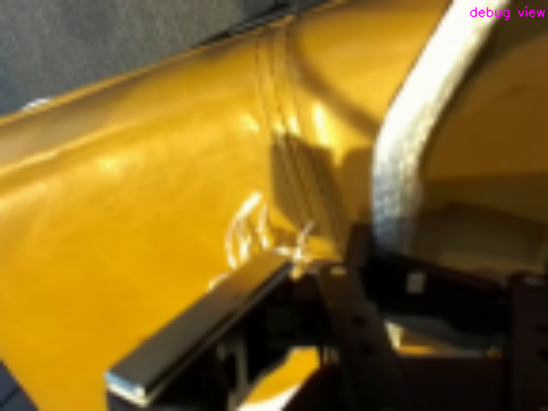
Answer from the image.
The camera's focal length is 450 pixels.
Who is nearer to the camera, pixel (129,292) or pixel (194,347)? Pixel (194,347).
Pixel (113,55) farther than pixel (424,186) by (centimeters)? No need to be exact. About 93 centimetres.
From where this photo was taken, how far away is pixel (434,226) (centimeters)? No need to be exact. About 17 centimetres.
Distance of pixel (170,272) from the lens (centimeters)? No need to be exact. About 22 centimetres.
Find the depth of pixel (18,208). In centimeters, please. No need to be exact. About 22 centimetres.
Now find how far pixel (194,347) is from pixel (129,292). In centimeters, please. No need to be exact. About 15 centimetres.
